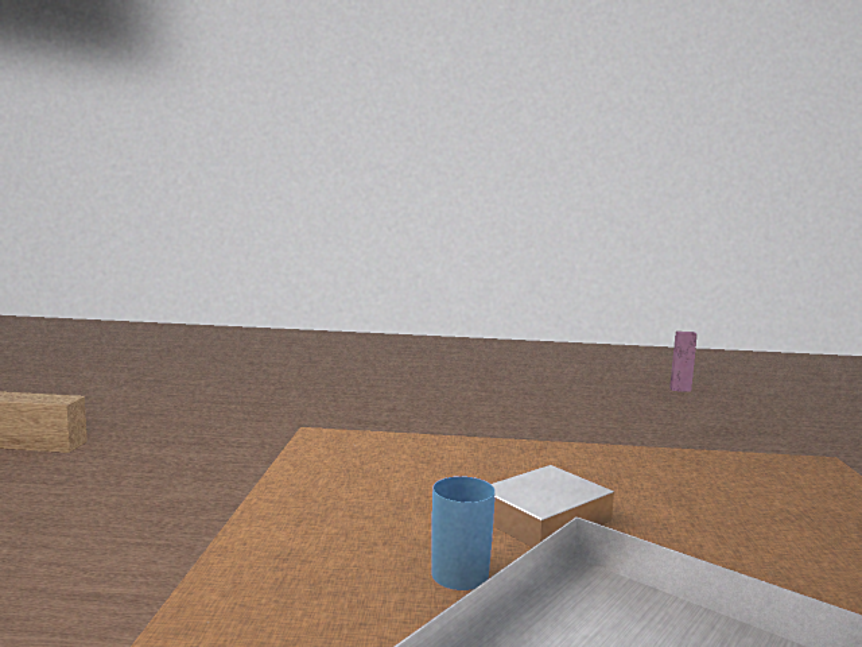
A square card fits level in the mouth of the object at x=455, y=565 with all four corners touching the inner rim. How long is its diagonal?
67 mm

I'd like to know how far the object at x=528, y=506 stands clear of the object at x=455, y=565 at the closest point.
78 mm

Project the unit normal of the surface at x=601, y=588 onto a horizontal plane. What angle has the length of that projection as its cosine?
90°

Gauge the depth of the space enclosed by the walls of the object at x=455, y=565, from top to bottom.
98 mm

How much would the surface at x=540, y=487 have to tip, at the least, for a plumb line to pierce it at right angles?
0°

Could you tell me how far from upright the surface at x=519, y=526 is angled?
0°

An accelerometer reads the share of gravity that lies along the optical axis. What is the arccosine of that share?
79°

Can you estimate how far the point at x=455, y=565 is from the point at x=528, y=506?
157 mm

